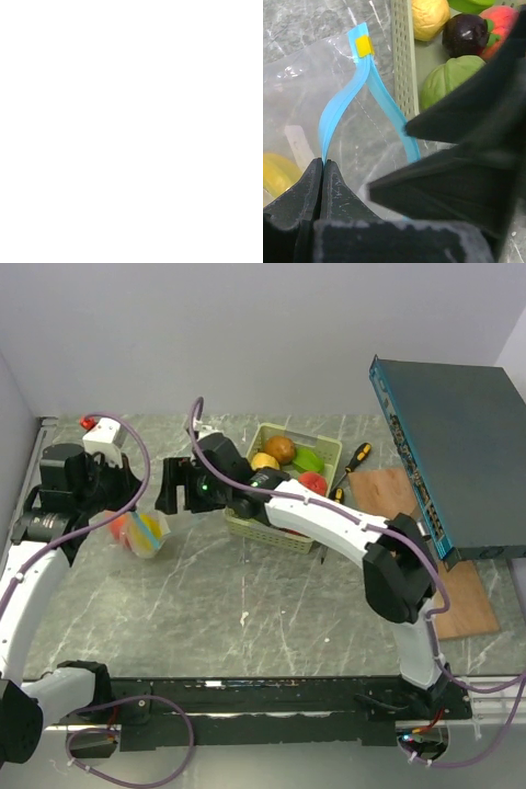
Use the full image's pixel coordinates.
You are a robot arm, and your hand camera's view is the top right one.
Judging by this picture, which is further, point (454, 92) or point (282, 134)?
point (282, 134)

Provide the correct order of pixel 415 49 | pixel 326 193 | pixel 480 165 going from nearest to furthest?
1. pixel 326 193
2. pixel 480 165
3. pixel 415 49

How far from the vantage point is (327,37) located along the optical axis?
405mm

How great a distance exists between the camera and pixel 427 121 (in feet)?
0.758

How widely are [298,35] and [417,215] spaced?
331 mm

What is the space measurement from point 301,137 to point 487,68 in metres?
0.246

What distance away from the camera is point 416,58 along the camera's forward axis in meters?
0.448

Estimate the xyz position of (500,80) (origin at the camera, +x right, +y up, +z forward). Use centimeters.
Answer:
(6.8, 3.3, 20.0)

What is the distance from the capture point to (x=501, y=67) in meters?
0.196

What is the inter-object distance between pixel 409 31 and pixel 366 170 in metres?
0.189

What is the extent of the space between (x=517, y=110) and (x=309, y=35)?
35.7 centimetres

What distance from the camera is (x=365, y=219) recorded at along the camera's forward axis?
0.074 metres

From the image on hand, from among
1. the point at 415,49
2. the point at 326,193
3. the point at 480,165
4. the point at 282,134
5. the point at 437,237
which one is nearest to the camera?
the point at 437,237

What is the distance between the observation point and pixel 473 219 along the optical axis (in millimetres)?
146

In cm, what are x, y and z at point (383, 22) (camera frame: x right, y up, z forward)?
(-1.9, 17.3, 44.6)

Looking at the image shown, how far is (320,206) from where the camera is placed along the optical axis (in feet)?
0.293

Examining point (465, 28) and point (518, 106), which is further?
point (465, 28)

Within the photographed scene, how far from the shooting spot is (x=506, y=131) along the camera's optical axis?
0.394 ft

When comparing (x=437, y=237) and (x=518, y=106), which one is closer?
(x=437, y=237)

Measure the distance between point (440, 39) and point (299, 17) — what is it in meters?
0.226

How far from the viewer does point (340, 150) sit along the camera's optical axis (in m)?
0.375

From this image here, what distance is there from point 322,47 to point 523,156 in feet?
1.130

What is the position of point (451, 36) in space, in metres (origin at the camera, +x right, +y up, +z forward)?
(0.075, 0.129, 0.402)
